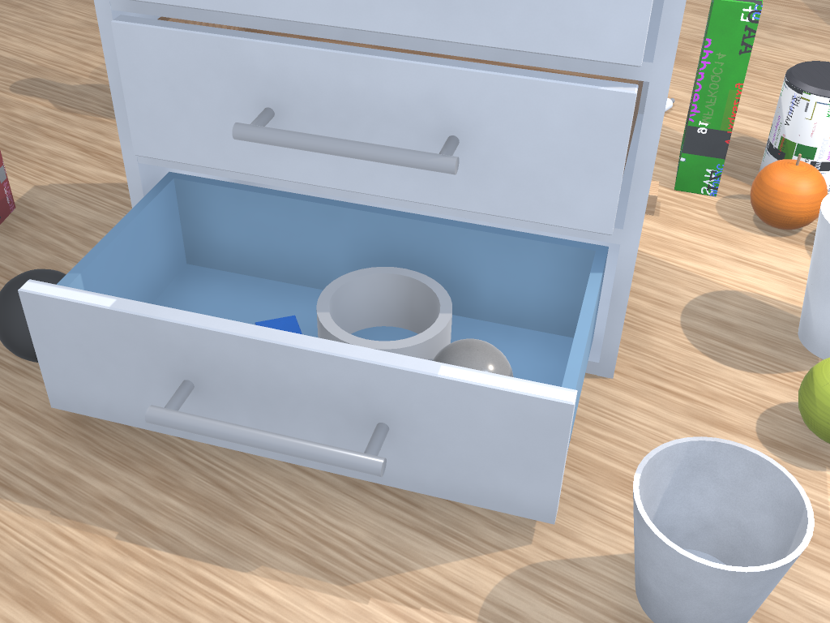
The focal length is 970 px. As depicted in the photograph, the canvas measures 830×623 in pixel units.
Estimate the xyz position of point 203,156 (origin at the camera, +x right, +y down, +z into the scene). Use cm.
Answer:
(-14.6, -10.7, 66.9)

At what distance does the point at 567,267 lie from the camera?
2.217 ft

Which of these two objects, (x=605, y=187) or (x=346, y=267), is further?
(x=346, y=267)

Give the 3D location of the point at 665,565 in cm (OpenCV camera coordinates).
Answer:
(12.8, 12.9, 49.1)

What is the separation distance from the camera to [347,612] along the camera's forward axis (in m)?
0.538

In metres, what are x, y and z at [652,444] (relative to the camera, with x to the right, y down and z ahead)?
(0.159, 0.089, 0.646)

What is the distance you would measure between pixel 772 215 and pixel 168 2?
53.0 centimetres

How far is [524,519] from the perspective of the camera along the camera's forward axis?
593 mm

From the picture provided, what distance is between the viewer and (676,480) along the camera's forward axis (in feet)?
1.795

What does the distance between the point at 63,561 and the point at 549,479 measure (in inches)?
11.24

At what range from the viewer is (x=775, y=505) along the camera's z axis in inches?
20.72

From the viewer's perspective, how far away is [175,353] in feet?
1.894

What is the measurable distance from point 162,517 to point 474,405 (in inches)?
8.19

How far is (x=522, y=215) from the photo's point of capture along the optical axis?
625 millimetres

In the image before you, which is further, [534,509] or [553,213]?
[553,213]

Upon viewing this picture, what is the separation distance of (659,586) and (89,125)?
74.9 centimetres

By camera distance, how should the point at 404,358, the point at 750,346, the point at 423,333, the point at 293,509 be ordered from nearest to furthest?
the point at 404,358 → the point at 293,509 → the point at 423,333 → the point at 750,346

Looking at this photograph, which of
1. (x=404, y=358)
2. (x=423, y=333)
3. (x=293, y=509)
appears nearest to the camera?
(x=404, y=358)

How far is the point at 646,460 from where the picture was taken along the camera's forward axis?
52.4 centimetres

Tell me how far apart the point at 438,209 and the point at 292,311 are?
0.487 feet

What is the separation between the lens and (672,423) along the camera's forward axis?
0.662 meters

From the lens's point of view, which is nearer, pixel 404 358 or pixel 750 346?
pixel 404 358

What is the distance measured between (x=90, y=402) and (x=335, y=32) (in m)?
0.284
